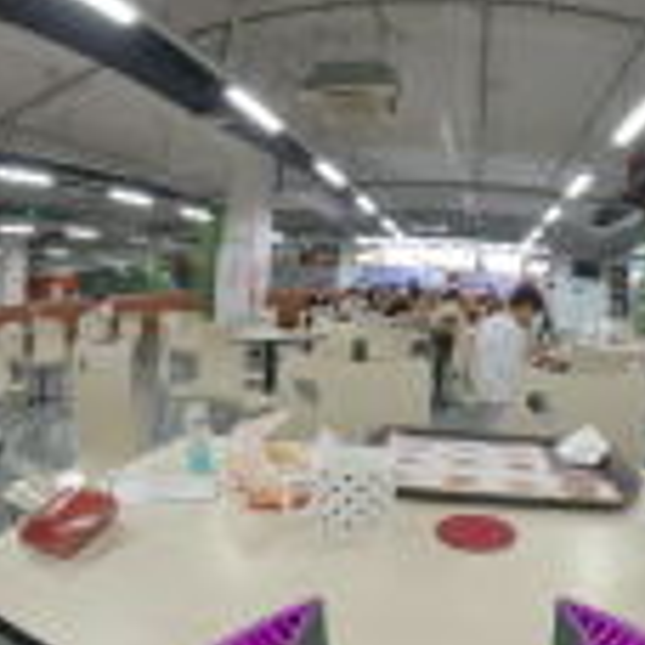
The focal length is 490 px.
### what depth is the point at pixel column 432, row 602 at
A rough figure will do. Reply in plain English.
0.4m.

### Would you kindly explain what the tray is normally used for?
A tray is normally used for carrying and serving food and drinks.

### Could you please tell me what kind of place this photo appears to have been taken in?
It appears to be a large indoor dining area, such as a cafeteria or food court.

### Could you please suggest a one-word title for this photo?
Mealtime

